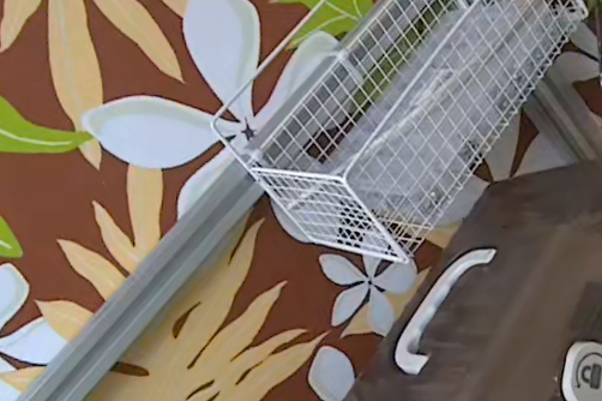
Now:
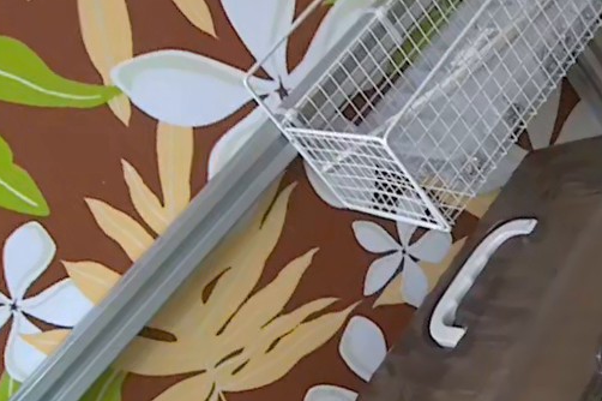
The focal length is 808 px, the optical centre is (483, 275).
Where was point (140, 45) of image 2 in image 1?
[110, 91]
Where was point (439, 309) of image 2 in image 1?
[404, 337]
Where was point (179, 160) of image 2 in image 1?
[149, 200]
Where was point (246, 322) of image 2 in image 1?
[216, 355]
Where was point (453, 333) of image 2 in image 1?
[417, 360]
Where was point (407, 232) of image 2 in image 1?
[372, 264]
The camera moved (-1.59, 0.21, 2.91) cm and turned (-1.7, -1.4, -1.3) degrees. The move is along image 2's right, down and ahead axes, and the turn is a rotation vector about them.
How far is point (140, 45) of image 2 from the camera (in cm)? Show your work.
Same point in image 1: (110, 91)
Lens distortion: small, but non-square pixels can throw off triangulation
Estimated depth ≈ 59.6 cm
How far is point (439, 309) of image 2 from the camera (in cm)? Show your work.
Same point in image 1: (404, 337)
Lens distortion: small
With the camera's turn undone = (404, 337) rotated by (1.7, 1.4, 1.3) degrees = (423, 311)
Parallax in x = 423 − 439 = -16 px
Pixels from centre = 423 − 483 = -60 px
Depth = (focal length × move right − pixels from centre × move ahead) ÷ parallax = (808 × (-1.59) − (-60) × 2.91) ÷ (-16) = (-1284.72 − (-174.6)) ÷ (-16) = -1110.12 ÷ (-16) = 69.4 cm
